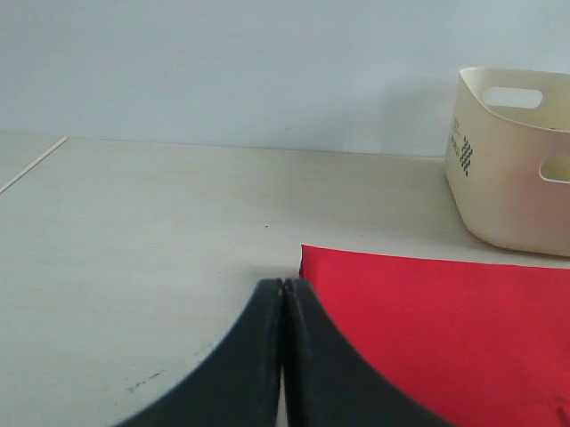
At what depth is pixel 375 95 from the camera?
24.59 inches

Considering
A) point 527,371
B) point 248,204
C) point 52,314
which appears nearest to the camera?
point 527,371

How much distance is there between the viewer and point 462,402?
30.1 cm

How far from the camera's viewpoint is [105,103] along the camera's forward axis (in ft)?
2.14

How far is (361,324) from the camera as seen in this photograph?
355mm

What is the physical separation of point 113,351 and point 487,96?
559 millimetres

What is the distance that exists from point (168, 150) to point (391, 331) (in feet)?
1.44

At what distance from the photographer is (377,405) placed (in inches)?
2.49

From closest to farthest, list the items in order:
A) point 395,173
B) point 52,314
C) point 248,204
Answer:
point 52,314
point 248,204
point 395,173

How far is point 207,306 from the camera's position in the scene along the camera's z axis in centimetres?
38.5

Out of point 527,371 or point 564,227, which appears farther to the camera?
point 564,227

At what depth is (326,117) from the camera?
2.119ft

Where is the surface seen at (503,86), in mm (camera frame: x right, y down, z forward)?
(296, -144, 594)

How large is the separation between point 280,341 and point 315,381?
27 millimetres

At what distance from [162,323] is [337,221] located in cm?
22.9

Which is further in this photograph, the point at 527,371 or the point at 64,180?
the point at 64,180

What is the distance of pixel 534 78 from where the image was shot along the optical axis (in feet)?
1.93

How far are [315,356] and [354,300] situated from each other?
12.16 inches

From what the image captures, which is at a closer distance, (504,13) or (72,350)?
(72,350)

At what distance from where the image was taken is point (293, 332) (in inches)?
3.54

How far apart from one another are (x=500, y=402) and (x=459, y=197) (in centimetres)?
27.6

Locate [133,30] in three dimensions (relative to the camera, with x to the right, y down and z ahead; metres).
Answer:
(-0.202, -0.220, 0.595)

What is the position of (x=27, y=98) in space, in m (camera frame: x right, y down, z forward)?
(-0.378, -0.141, 0.654)
